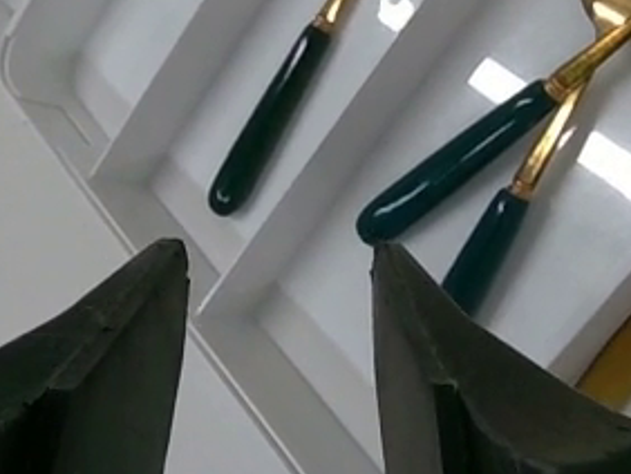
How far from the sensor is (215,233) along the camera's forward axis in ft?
1.178

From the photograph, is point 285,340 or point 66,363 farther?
point 285,340

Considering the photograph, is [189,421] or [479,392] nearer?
[479,392]

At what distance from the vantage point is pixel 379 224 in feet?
0.990

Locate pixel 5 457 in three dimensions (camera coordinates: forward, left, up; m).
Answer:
(0.066, 0.023, -0.016)

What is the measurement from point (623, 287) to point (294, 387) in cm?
13.2

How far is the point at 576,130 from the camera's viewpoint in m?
0.274

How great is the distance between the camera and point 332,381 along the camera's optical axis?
0.324m

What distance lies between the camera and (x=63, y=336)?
100 millimetres

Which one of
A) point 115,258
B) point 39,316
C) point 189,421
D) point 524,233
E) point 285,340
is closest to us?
point 524,233

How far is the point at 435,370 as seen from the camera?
91 millimetres

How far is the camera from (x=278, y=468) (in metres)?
0.344

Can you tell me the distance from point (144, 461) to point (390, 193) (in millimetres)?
192

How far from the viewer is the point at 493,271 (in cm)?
27.9

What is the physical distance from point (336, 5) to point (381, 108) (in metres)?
0.049

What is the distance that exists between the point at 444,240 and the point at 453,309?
0.189 m

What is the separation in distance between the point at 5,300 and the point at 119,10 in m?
0.161

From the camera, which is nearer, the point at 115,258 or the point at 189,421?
the point at 189,421

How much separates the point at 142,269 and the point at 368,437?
20.3 cm

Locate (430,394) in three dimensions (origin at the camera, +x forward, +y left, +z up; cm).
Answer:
(8.3, -1.1, -1.4)

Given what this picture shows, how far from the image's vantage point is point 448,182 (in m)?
0.287

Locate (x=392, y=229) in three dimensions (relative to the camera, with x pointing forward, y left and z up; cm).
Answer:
(30.2, -2.6, 0.3)

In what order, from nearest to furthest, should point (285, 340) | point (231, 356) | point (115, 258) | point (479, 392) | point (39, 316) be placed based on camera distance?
point (479, 392) < point (231, 356) < point (285, 340) < point (115, 258) < point (39, 316)
